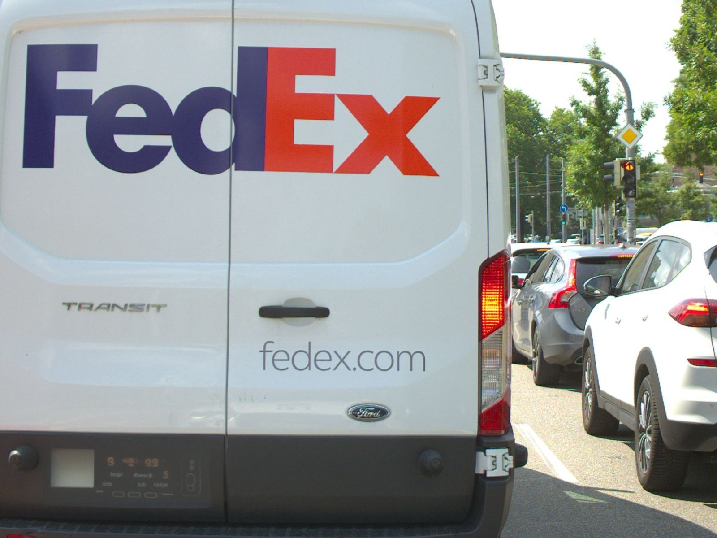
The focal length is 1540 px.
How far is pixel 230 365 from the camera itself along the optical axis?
5.17 meters

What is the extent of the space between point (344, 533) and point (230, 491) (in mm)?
407

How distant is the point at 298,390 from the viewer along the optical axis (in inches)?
202

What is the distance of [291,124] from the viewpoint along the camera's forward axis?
5185 mm

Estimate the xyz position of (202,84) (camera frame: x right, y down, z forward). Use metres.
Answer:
(-0.53, -0.62, 5.21)

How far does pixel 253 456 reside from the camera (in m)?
5.11

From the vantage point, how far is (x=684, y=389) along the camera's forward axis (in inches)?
344

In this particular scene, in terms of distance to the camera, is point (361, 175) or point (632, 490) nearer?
point (361, 175)

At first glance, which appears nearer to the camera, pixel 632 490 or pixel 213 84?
pixel 213 84

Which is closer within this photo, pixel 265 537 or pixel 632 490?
pixel 265 537

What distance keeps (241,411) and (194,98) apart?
107 cm

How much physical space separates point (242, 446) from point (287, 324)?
1.40 feet

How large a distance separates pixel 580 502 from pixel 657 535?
1.07 metres

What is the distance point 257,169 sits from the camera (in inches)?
205

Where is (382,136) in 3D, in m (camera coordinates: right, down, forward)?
(0.08, -0.45, 5.23)

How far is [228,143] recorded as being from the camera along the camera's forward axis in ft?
17.2

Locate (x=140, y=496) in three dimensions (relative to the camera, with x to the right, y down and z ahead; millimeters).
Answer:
(-740, 768, 5218)

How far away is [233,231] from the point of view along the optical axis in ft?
17.0

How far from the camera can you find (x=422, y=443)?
5164 mm

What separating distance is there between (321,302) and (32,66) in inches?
50.6

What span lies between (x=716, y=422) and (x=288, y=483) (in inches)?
163
